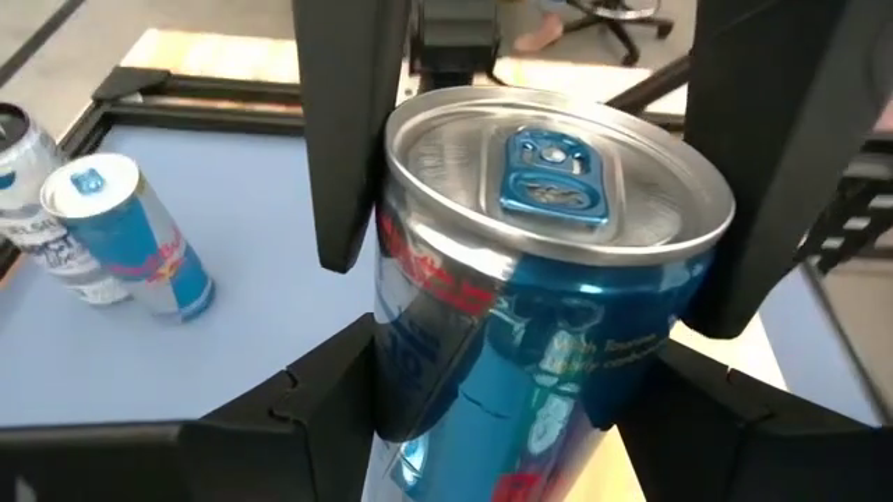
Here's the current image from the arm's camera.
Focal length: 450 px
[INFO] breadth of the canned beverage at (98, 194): 2.0 in
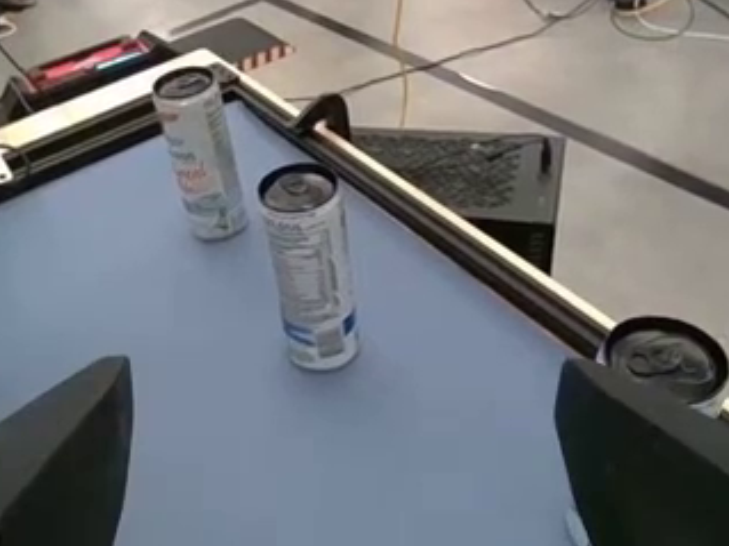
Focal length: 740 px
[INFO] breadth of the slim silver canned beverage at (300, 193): 1.9 in
